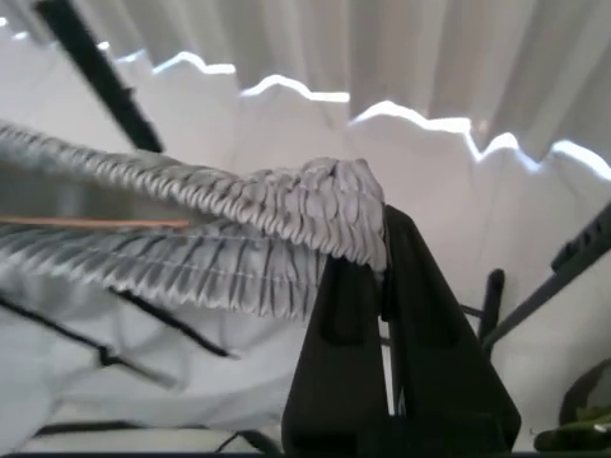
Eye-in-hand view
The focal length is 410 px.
Operator: Estimate how far from the lens pixel (196, 59) is. Report lengths in inches.
Robot: Approx. 60.9 inches
Operator: Tell me the distance between the camera and pixel (532, 218). Report lengths in inches.
Robot: Approx. 43.6 inches
Operator: If I drew a straight line from pixel (196, 59) to pixel (582, 185), how long would it be? Report lengths in inches.
Robot: Approx. 53.9 inches
